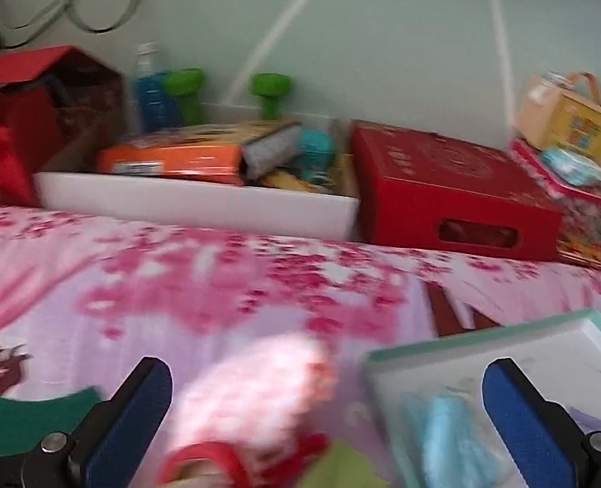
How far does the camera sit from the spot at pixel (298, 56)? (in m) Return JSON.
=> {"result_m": 0.618}
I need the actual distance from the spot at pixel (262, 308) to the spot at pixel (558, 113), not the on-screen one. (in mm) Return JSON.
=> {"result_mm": 629}
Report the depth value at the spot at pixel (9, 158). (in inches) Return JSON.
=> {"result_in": 13.7}
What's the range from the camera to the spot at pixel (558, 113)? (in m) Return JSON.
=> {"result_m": 0.557}
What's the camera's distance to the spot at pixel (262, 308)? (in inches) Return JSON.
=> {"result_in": 13.0}
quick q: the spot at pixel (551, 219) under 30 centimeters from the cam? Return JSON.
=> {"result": false}
